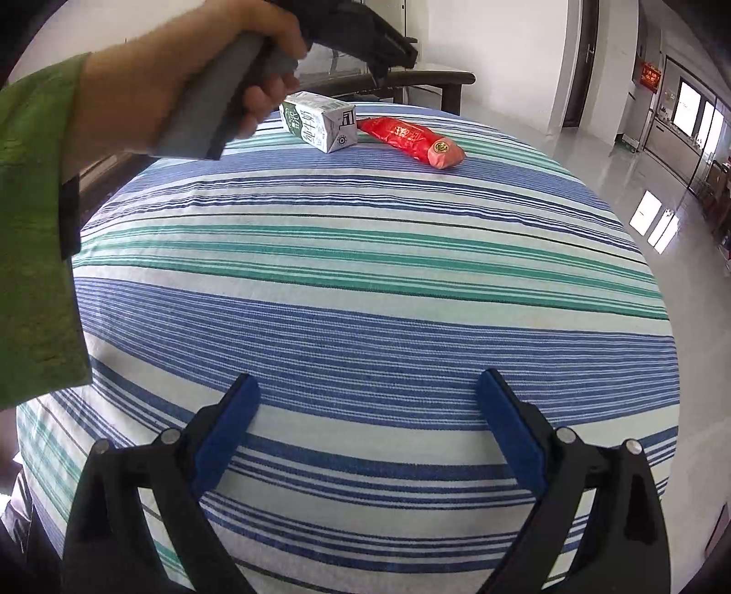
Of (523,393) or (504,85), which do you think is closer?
(523,393)

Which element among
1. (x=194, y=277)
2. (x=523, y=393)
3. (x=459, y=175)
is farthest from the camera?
(x=459, y=175)

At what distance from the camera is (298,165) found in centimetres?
24.3

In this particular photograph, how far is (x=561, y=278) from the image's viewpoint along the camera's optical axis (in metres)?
0.150

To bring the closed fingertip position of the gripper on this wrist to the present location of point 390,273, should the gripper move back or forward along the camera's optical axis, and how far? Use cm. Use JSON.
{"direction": "forward", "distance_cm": 2.5}

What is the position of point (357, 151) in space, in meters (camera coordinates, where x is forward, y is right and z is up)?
(0.257, -0.008, 0.154)

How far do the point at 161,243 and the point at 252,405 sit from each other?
172 millimetres

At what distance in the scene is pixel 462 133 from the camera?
0.979ft

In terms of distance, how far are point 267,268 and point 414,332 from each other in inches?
3.67

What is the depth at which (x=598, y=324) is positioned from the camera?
0.420 feet

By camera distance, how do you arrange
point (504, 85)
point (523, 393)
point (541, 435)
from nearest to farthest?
1. point (541, 435)
2. point (523, 393)
3. point (504, 85)

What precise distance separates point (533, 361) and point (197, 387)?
0.165 metres

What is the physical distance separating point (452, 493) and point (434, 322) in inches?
3.16

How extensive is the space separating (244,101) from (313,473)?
0.181 metres

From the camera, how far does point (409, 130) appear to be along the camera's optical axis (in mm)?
228

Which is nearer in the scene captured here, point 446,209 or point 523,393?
point 523,393

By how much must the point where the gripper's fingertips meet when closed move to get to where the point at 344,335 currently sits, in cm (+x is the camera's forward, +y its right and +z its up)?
(0.2, -1.1, 2.1)

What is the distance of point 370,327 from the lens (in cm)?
13.4

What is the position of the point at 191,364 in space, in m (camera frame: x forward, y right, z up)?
(0.123, -0.090, -0.032)

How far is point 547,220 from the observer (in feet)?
0.615

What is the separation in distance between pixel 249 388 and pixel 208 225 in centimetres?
15.3

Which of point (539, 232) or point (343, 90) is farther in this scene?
point (343, 90)

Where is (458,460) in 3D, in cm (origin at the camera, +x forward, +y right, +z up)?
(9.5, 3.7, -6.3)

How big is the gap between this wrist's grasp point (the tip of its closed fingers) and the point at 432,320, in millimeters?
43

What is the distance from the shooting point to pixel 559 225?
18.4cm

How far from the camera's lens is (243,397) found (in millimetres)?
98

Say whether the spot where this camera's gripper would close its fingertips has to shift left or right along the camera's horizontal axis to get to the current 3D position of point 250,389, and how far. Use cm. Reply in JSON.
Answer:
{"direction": "left", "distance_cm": 4.8}
